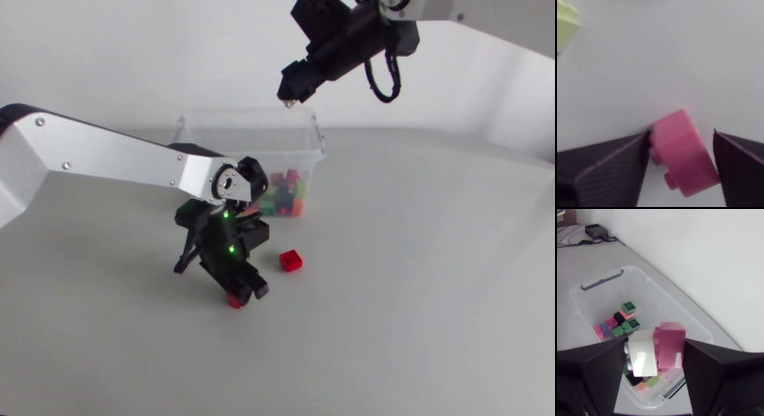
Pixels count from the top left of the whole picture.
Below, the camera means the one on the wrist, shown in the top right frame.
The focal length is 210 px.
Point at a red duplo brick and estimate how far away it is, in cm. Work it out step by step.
Pixel: (683, 153)
Endpoints: (661, 165), (703, 144)
Apparent size = √((703 − 661)² + (165 − 144)²) = 47 px
Real size ≈ 2.2 cm
Depth = focal length × real size ÷ apparent size = 210 × 2.2 ÷ 47 = 9.8 cm
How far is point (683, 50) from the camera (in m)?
0.110
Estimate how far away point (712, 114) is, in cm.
11.7
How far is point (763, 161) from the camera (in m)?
0.060
